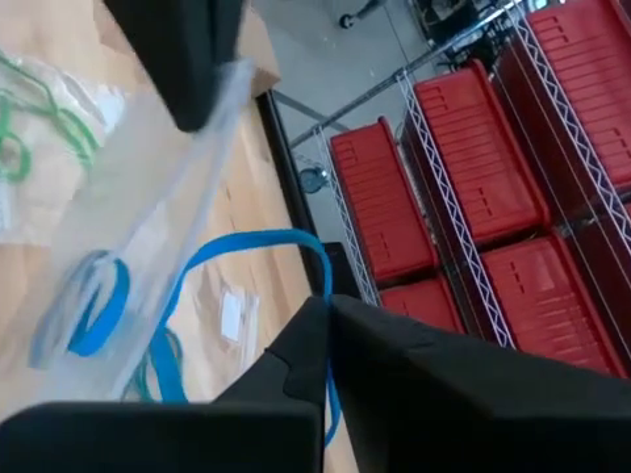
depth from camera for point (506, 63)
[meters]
1.273 meters

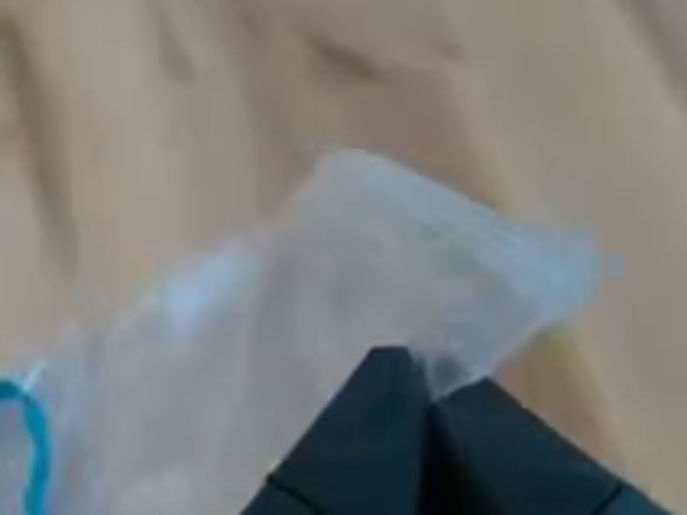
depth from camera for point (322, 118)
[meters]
0.262 meters

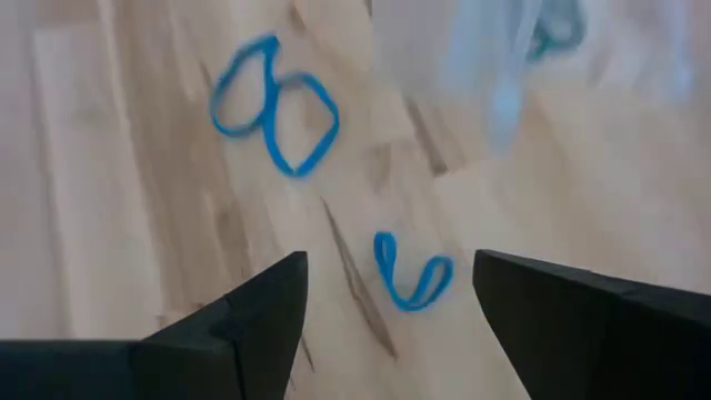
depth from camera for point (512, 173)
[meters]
0.225 meters

